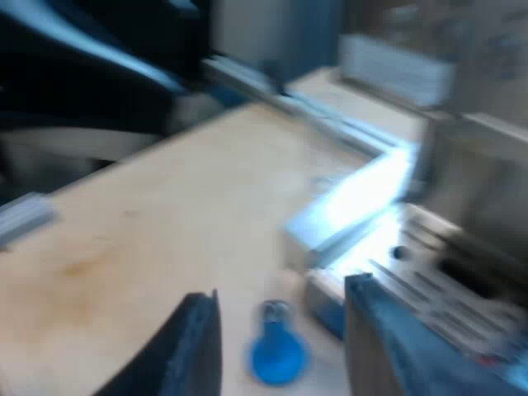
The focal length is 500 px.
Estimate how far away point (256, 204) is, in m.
0.591
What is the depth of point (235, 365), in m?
0.436
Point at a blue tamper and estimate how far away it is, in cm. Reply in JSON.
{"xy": [279, 352], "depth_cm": 41.2}
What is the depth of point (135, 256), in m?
0.542
